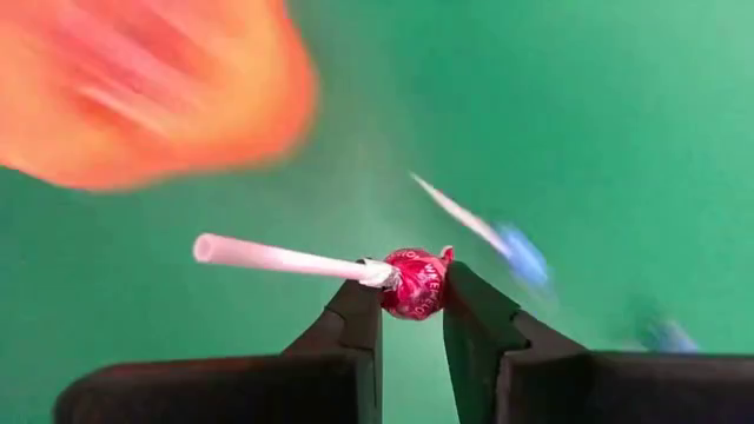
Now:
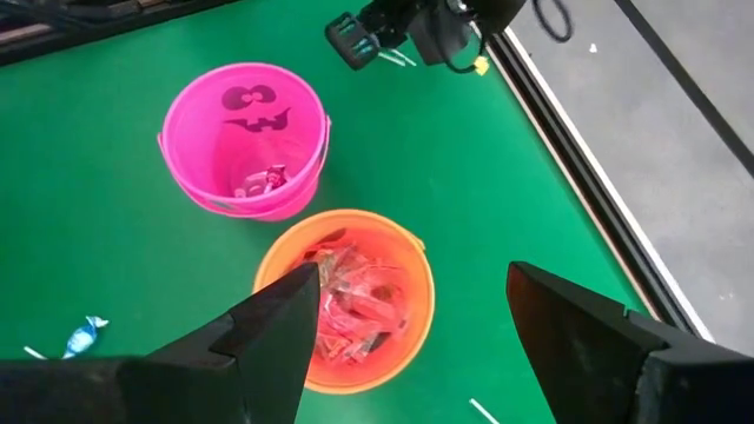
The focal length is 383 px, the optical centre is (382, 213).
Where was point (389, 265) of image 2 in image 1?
out of view
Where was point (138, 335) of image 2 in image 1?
out of view
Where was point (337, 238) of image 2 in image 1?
out of view
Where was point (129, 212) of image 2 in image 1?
out of view
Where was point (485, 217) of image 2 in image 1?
out of view
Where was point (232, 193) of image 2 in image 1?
out of view
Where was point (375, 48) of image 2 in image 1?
out of view
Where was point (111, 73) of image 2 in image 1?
out of view
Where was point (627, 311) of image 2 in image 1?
on the gripper
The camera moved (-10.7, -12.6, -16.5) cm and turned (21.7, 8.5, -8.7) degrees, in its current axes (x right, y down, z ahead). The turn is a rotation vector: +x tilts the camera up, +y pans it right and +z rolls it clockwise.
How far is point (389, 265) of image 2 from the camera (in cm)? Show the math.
In image 1: out of view, so can't triangulate
Depth by eye ≈ 36.3 cm
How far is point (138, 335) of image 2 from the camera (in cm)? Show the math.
In image 1: out of view, so can't triangulate
Depth by eye ≈ 40.1 cm
